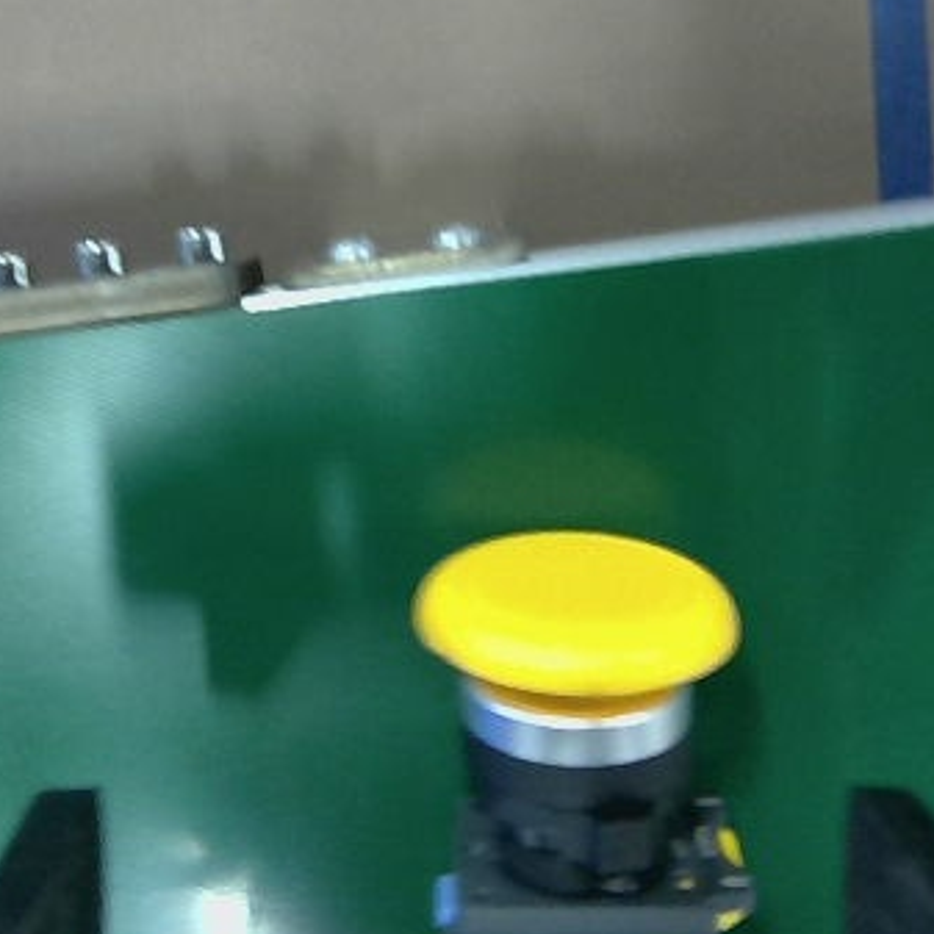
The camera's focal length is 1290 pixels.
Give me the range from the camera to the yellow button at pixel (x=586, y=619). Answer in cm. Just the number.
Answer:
16.7
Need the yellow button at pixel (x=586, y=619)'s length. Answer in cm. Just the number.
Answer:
4.4
